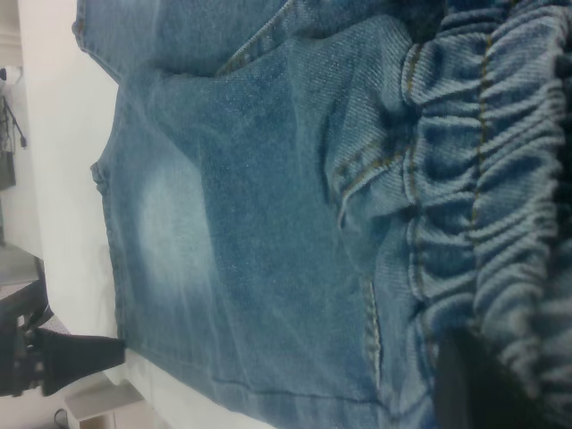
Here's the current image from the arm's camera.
- Taking depth into account, what's the distance between the surface at 87,175 and the surface at 441,151? Roughly is fine. Write numbers in words.
- forty-nine centimetres
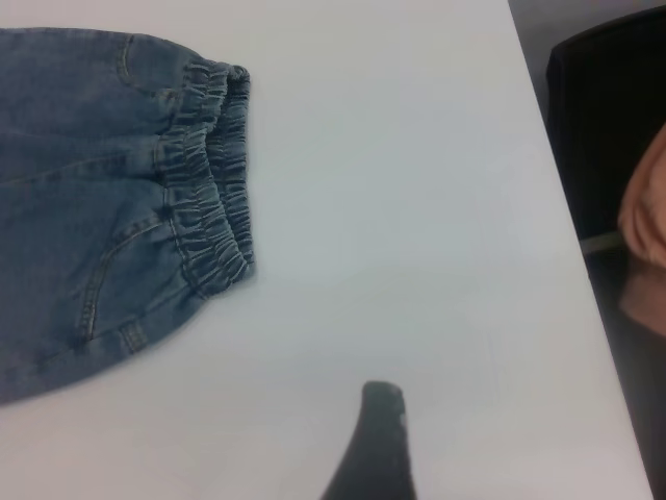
- Taking depth into account, what's the distance between the waistband at 212,188 and the surface at 459,51? Roughly is fine. Write numbers in words.
- twenty-six centimetres
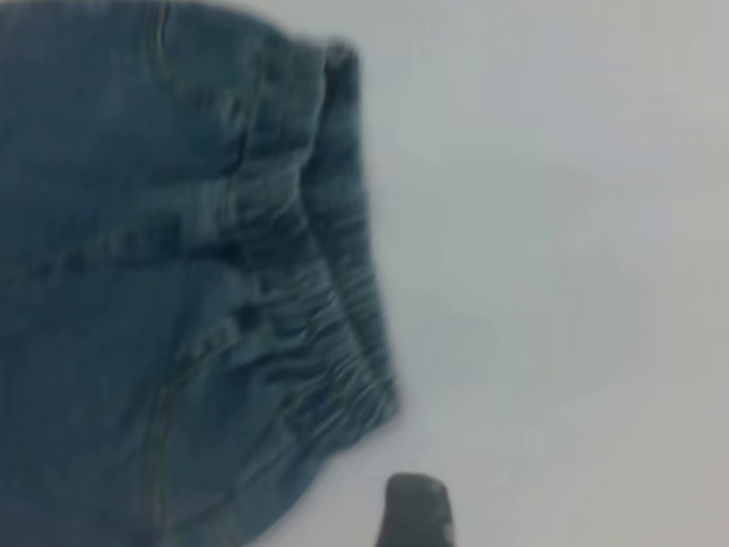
- Taking depth into account, what's the distance between the waistband at 334,289 and the surface at 538,203? Roughly is fine. Write numbers in words.
- eleven centimetres
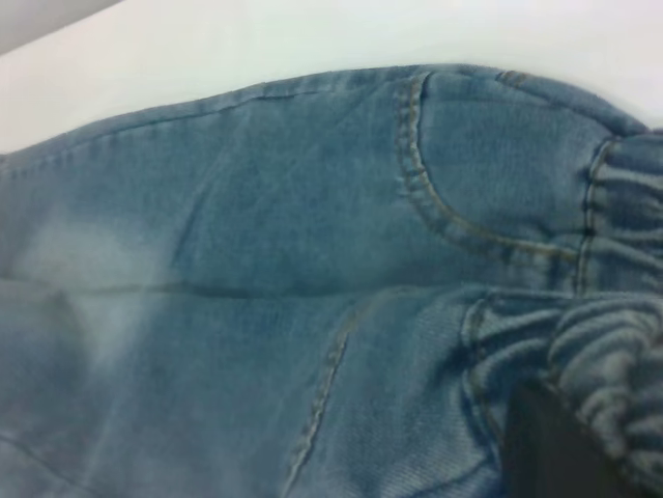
- Taking depth into account, what's the distance between the surface at 96,59 and the surface at 635,116? Roughly is fine. Write numbers in words.
- thirty-three centimetres
